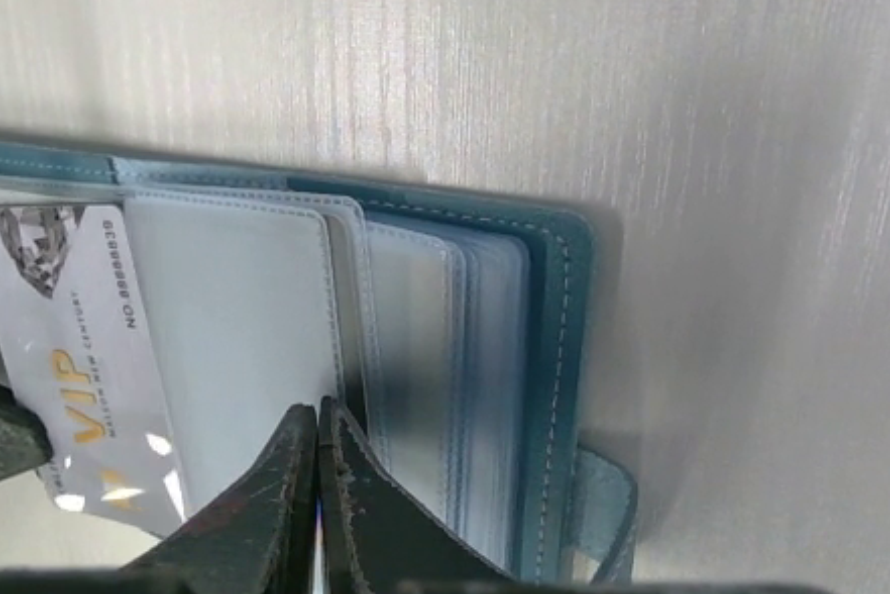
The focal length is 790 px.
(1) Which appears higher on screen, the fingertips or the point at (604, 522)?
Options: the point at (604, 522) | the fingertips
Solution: the fingertips
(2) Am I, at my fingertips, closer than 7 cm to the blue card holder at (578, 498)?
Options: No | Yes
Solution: Yes
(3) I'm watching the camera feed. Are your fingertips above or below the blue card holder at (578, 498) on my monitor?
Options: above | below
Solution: above
